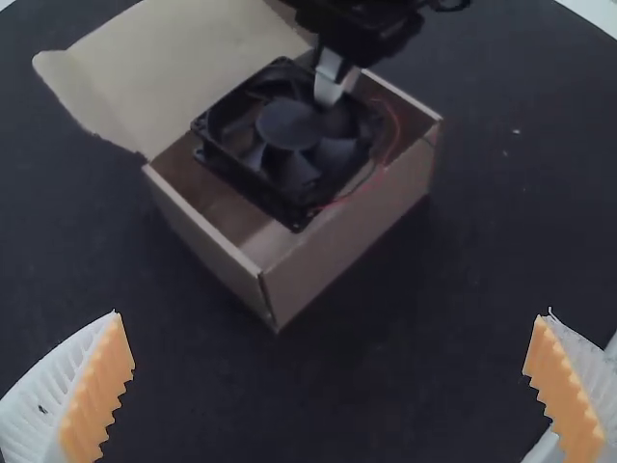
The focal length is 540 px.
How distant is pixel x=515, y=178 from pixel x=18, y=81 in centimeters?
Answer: 60.4
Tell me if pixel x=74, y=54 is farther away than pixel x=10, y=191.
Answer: No
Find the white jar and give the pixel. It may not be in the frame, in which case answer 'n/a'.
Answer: n/a
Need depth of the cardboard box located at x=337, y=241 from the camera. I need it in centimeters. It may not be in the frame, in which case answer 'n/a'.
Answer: 35.5
